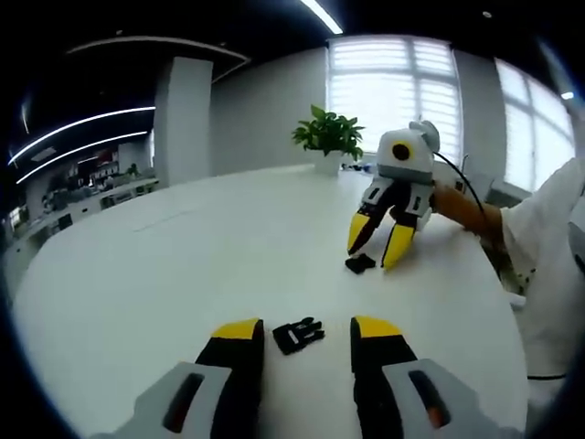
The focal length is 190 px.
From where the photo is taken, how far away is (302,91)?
2.15 m

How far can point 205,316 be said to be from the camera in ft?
0.41

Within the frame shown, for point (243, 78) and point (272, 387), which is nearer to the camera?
point (272, 387)

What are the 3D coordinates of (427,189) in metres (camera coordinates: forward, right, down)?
(0.199, 0.156, -0.050)

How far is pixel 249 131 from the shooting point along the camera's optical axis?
273.3cm

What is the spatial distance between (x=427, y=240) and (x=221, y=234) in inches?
12.15

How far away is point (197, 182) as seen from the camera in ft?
2.62

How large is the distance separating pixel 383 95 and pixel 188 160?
9.571ft

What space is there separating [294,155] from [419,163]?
2.56 meters

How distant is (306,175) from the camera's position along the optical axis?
0.90 metres

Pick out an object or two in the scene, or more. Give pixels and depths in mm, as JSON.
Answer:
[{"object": "white table", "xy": [184, 265], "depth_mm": 188}]

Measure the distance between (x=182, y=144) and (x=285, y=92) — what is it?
172.0cm

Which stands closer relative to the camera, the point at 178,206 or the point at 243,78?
the point at 178,206

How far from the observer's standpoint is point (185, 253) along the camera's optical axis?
0.697 ft

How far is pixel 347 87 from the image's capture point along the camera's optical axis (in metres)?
1.96

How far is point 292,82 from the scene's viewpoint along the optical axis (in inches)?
84.96

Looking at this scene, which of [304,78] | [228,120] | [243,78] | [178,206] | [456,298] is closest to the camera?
[456,298]

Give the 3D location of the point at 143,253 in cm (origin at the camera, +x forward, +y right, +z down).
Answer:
(20.4, -22.2, 3.3)
